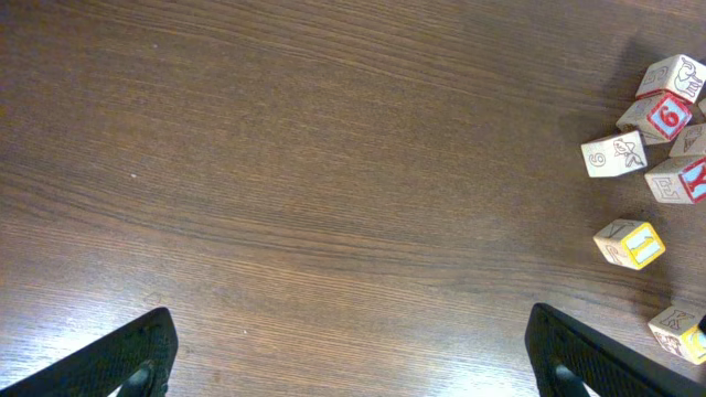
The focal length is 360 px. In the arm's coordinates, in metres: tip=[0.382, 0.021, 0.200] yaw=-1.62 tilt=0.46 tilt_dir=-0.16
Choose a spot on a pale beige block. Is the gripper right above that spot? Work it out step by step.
Pale beige block: at (613, 154)
Going straight down, the gripper lands at: (339, 239)
Gap right in the picture ~ 0.222 m
Gap up in the picture ~ 0.072 m
Picture right, in the arm's axes = (cos(yaw), sin(yaw)) = (cos(-1.62), sin(-1.62)) = (-0.049, -0.999)
Picture up, in the arm's axes = (-sin(yaw), cos(yaw)) = (0.999, -0.049)
Move = gap right * picture right + gap up * picture up = 0.222 * (-0.049, -0.999) + 0.072 * (0.999, -0.049) = (0.061, -0.225) m
Target = tip + move = (0.382, 0.021) + (0.061, -0.225) = (0.443, -0.204) m
Length of the move = sqrt(0.061**2 + (-0.225)**2) = 0.233 m
Lined up (within 0.02 m)? 0.233 >= 0.02, so no
